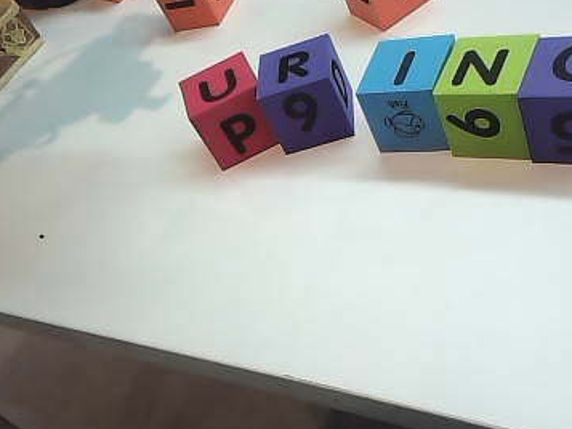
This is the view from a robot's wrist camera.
**Question:** How far away does the point at (225, 136) sit from the point where this was shot? (in centimeters)
**Answer:** 50.4 centimetres

**Question:** From where the camera sits, does the point at (18, 173) lie nearer than the point at (127, 349)? Answer yes or no.
**Answer:** No

**Question:** What's the range from the camera to the point at (217, 260)? (in centimeters)
**Answer:** 46.4 centimetres

**Question:** What's the as-the-crow-flies distance from the point at (196, 359) to the point at (217, 260)? (in centimeters)
**Answer:** 7.1 centimetres

**Question:** How far are the point at (127, 349) and the point at (162, 93) from each other? (in centimeters)
**Answer:** 25.3 centimetres

